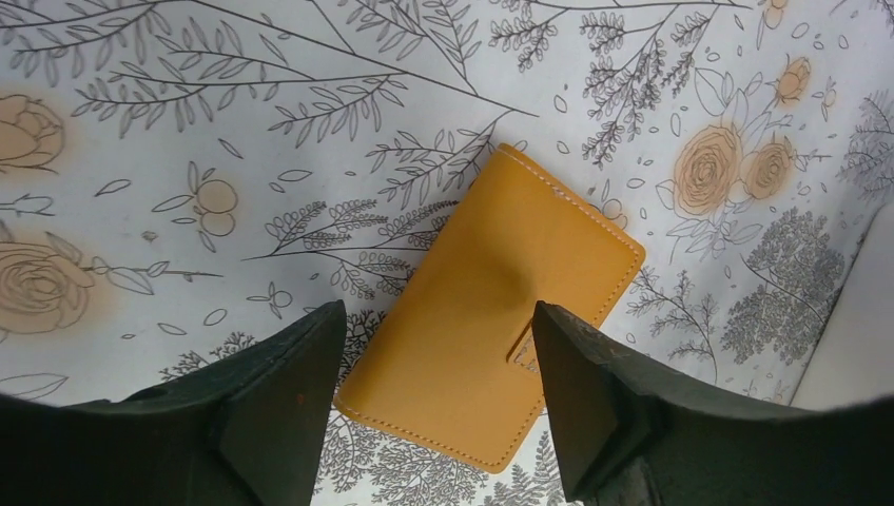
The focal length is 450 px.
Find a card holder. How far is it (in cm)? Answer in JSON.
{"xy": [442, 387], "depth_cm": 15.7}
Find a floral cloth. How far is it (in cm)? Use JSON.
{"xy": [250, 141], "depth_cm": 12.5}
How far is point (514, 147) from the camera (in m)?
0.16
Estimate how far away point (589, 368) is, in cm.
9.5
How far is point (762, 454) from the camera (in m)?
0.05
